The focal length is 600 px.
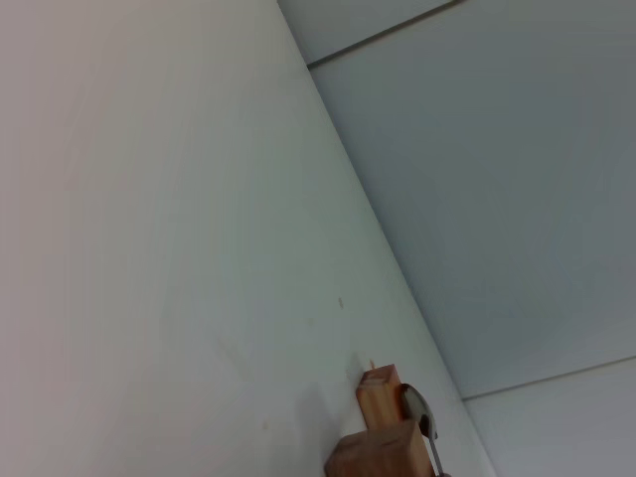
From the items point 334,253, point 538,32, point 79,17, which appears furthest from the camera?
point 538,32

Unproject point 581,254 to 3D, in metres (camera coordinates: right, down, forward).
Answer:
(0.235, 0.012, 0.530)

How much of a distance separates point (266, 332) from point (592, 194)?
0.392m

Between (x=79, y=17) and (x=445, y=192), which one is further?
(x=445, y=192)

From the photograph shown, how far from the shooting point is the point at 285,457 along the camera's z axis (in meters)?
0.174

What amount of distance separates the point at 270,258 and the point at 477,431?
0.542 meters

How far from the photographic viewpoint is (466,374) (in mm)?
626

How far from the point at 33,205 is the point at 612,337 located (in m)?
0.590

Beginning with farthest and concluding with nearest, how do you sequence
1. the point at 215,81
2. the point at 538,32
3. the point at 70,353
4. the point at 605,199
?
the point at 605,199 > the point at 538,32 > the point at 215,81 > the point at 70,353

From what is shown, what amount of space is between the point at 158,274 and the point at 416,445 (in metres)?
0.105

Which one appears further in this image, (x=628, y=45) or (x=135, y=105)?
(x=628, y=45)

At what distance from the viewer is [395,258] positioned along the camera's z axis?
1.796ft

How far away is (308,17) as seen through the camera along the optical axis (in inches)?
16.74

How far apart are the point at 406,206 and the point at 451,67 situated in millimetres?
122

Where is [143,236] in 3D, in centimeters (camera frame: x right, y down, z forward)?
(-4.0, -0.1, 14.3)

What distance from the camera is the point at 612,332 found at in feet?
1.907

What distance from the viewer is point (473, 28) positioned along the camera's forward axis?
1.394ft

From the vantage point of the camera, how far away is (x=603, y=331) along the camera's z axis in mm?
581

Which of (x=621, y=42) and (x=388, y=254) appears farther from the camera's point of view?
(x=388, y=254)

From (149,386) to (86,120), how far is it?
61mm

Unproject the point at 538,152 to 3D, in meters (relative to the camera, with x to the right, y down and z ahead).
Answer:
(0.177, -0.069, 0.476)

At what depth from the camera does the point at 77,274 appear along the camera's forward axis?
0.116 meters

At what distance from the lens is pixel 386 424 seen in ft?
0.829
